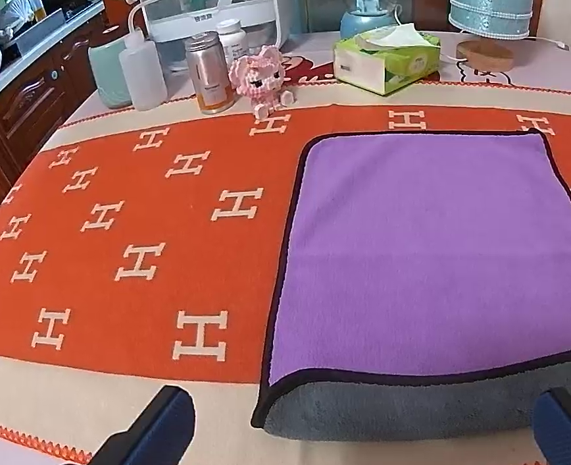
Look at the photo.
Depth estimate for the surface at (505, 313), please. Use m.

0.276 meters

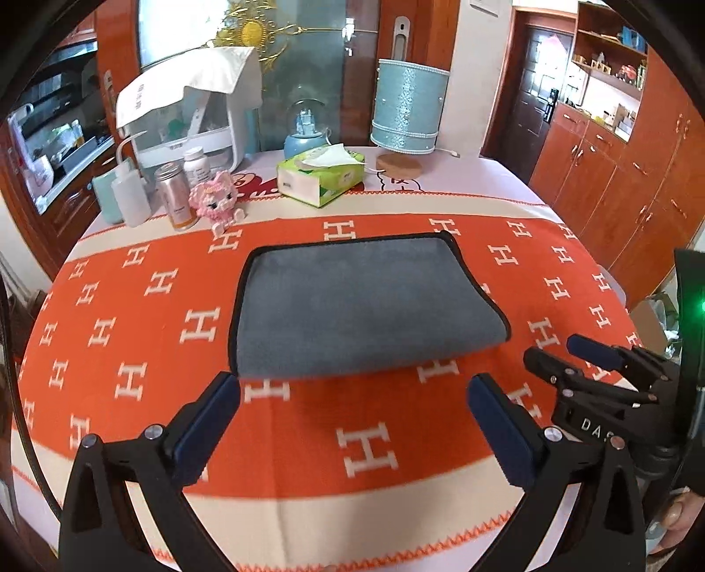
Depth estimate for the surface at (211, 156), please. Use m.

0.461 meters

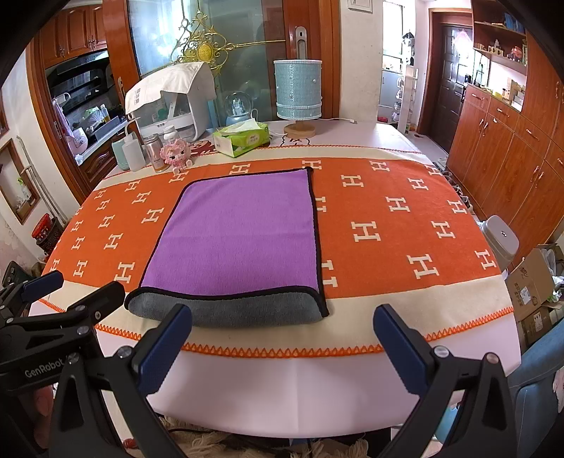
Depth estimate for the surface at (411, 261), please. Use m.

0.303 meters

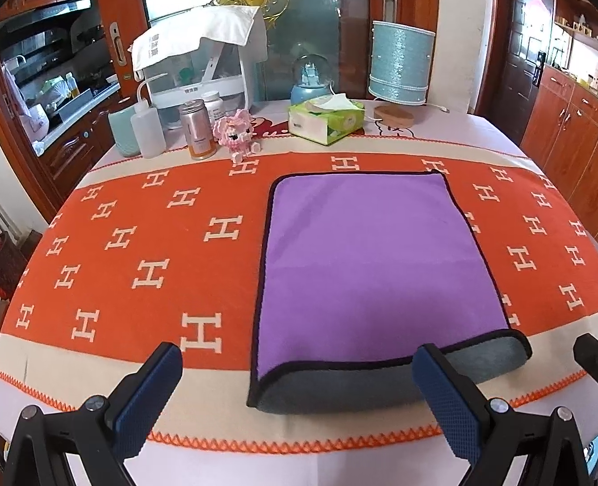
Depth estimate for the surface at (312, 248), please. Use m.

0.327 meters

